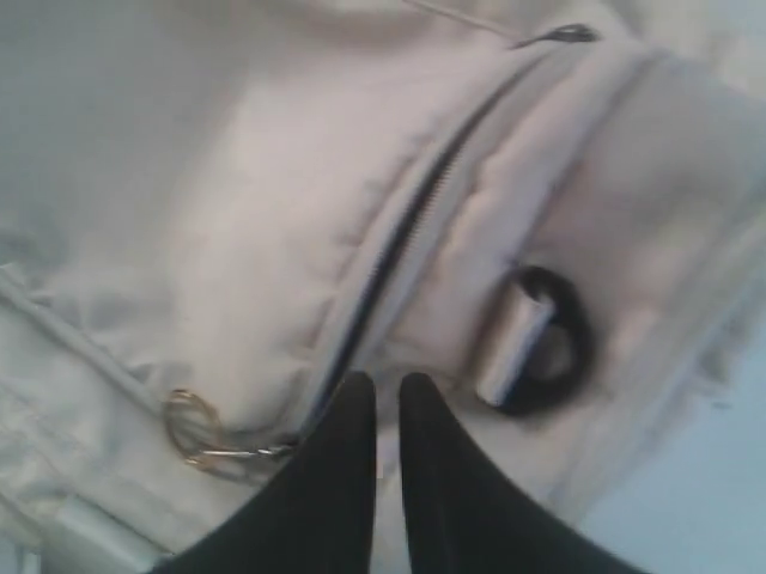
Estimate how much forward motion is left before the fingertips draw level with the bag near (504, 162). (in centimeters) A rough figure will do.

Still 8cm.

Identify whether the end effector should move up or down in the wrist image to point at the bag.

Up, in the image.

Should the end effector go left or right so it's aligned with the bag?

Should be right.

